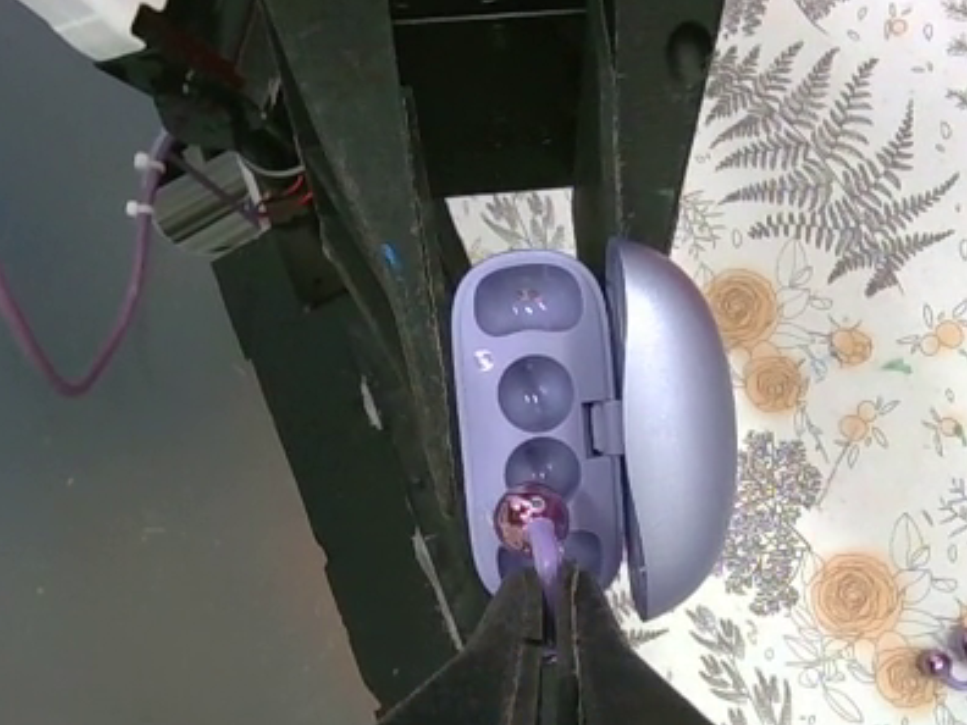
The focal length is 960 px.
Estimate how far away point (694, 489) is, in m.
0.149
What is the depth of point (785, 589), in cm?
44.5
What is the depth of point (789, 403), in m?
0.455
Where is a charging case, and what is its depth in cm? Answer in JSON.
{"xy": [592, 399], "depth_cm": 16.5}
